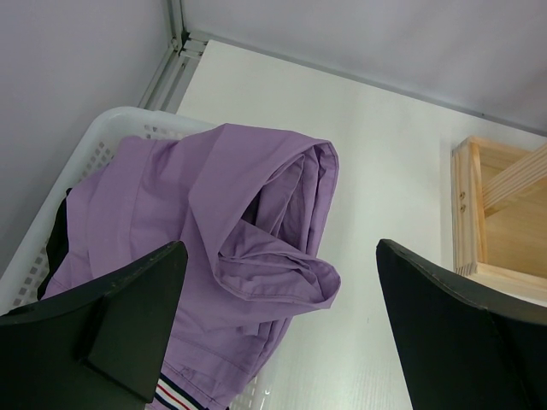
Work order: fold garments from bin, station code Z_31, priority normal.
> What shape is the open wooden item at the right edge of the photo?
Box-shaped, with straight sides
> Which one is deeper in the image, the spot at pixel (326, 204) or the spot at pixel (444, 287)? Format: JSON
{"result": "spot at pixel (326, 204)"}
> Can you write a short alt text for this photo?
A gripper reaches over a white table toward purple fabric draped in a laundry basket, with a wooden container to the right.
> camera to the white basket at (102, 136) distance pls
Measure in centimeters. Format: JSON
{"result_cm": 39.8}
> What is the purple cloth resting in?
The purple cloth is in a white plastic basket, hanging over its side.
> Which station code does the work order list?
Z_31
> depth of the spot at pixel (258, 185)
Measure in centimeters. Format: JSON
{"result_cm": 25.8}
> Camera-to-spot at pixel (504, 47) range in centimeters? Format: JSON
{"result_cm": 54.3}
